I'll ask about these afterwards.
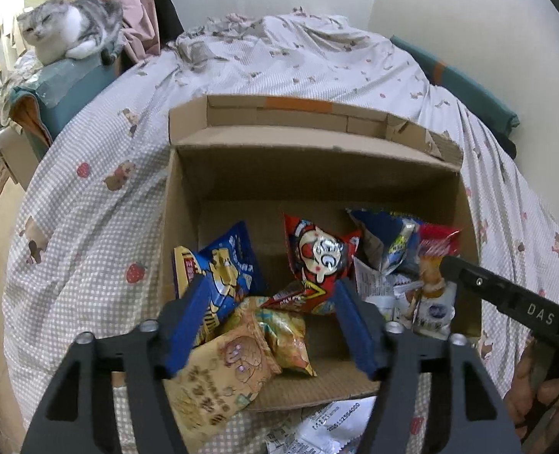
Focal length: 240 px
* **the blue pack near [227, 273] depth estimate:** 7 inches
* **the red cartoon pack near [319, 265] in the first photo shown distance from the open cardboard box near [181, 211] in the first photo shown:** 5 inches
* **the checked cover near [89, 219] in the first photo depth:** 9 inches
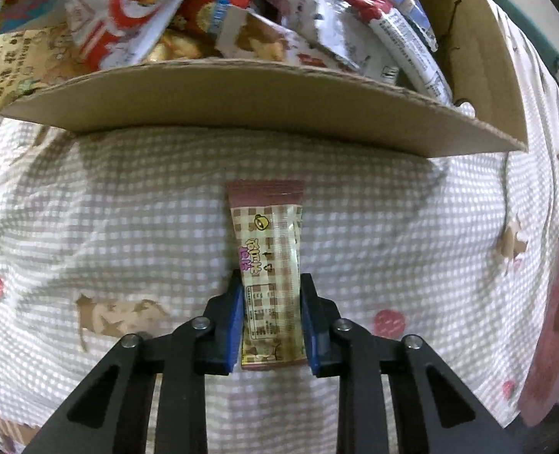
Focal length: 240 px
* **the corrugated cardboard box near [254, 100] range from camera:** 3 inches
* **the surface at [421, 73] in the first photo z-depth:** 30 inches
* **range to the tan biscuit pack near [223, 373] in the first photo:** 5 inches
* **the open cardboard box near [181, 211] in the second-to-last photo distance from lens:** 7 inches
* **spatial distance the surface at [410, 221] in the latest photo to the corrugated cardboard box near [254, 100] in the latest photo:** 4 inches
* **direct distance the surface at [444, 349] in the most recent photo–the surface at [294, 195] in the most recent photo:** 6 inches
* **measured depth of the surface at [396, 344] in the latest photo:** 3 inches
